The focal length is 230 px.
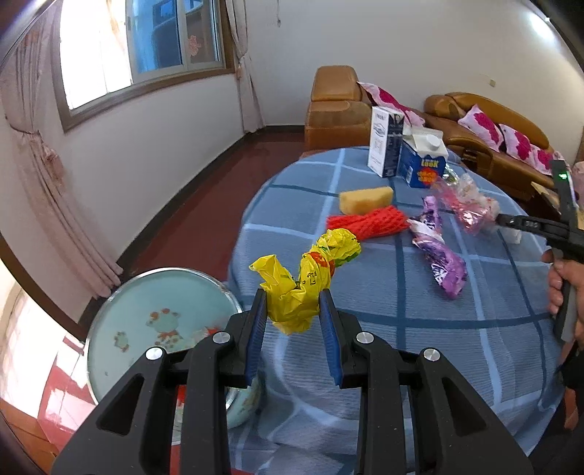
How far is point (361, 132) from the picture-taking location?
1025 millimetres

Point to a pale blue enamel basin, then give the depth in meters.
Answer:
(153, 322), 0.290 meters

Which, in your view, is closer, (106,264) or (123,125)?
(106,264)

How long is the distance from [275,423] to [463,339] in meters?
0.195

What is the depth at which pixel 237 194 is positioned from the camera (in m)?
1.593

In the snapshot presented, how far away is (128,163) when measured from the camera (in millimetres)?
968

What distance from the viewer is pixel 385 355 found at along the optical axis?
0.065 meters

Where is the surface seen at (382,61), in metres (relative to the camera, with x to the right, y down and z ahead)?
(0.964, -1.905, 1.684)

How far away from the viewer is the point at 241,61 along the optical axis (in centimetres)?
174.5

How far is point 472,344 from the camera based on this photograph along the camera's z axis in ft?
0.508

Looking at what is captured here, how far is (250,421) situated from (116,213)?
1253 mm

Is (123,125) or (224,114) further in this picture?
(224,114)

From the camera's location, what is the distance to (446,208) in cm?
32.2

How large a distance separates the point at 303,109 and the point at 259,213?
241.7cm

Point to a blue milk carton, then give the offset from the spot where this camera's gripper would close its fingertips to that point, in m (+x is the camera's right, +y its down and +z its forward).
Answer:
(422, 161), offset (0.234, -0.176, 0.208)

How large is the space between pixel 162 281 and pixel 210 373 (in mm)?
260

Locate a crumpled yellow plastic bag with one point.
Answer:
[307,278]

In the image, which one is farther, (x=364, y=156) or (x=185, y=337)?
(x=364, y=156)

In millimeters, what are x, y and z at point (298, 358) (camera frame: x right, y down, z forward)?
(5, 97, 167)

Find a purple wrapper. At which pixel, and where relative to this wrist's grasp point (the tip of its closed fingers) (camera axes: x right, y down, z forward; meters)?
[438,252], offset (0.167, -0.021, 0.087)

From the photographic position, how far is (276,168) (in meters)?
1.876

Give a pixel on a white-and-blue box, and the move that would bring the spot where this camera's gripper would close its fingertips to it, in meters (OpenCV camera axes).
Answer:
(385, 146), offset (0.170, -0.204, 0.229)

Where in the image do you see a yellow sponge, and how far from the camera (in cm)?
(365,199), 29.6 cm
